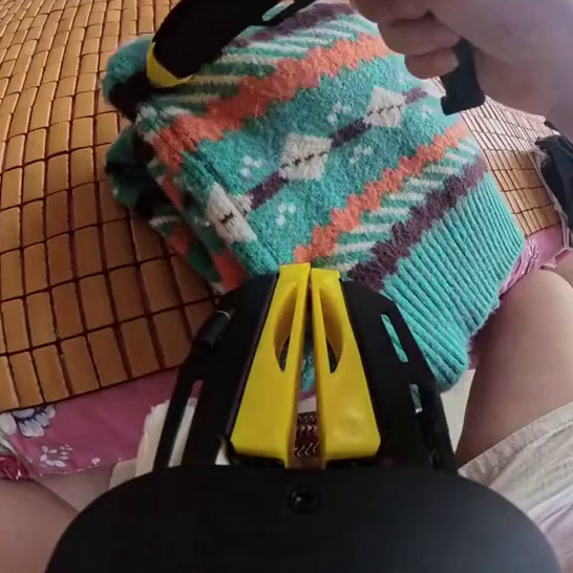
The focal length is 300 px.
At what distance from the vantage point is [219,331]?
90 millimetres

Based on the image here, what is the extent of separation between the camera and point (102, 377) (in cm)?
16.6

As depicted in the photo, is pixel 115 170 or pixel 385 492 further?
pixel 115 170

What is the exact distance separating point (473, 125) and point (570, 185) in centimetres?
23.7

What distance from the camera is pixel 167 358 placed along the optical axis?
0.181m

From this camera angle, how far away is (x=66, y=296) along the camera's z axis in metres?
0.170

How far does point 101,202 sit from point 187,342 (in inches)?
4.77

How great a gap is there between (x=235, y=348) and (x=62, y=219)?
18.8cm

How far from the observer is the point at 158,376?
0.580 ft

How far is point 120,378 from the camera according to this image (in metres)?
0.169

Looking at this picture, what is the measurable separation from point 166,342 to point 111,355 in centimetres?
3.7

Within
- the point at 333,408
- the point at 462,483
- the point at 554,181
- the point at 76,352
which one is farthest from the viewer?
the point at 554,181

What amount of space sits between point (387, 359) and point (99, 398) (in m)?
0.179

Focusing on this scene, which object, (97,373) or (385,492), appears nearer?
(385,492)

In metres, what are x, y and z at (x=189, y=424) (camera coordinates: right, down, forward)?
(-0.025, 0.035, 0.070)

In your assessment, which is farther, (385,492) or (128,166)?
(128,166)

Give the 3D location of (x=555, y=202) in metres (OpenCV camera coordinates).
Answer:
(0.506, -0.153, 0.397)

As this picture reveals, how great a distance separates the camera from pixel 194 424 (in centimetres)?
6.7

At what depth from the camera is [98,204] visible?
0.623 feet

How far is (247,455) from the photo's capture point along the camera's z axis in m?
0.064

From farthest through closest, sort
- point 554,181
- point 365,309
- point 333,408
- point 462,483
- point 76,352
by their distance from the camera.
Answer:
point 554,181, point 76,352, point 365,309, point 333,408, point 462,483

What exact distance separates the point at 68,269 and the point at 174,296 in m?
0.079

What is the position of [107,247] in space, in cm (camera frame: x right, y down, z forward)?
(-12.5, -2.5, 18.5)
